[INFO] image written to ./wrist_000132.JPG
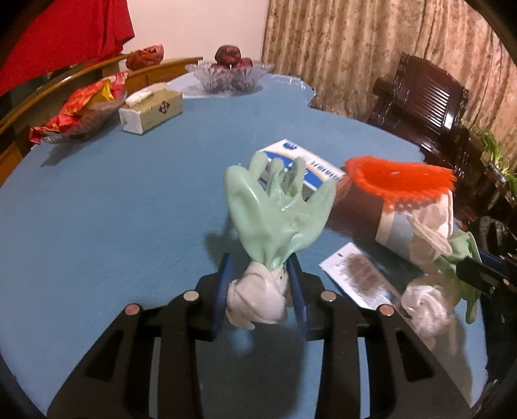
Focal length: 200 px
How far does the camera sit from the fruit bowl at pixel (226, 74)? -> Approximately 0.426 m
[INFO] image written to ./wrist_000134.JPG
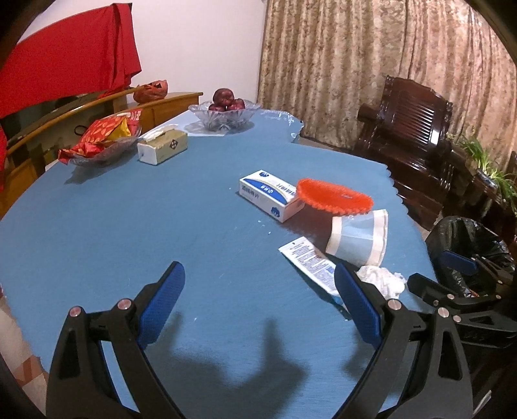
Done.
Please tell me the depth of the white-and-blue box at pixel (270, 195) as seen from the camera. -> Approximately 0.304 m
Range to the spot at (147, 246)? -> Approximately 0.249 m
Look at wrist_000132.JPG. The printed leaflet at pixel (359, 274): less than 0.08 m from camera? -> No
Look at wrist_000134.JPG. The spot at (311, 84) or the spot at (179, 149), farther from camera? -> The spot at (311, 84)
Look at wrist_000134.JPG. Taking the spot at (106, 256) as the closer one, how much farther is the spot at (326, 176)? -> Approximately 0.204 m
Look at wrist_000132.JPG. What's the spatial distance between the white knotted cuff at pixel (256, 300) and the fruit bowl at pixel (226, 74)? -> Approximately 0.533 m
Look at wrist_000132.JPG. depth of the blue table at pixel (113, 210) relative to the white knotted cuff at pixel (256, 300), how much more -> Approximately 0.101 m
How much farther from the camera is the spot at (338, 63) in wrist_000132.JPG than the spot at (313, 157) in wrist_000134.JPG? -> 1.018 m
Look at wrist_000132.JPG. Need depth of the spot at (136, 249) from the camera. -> Approximately 0.161 m
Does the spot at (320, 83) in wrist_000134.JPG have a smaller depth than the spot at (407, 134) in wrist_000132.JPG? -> No
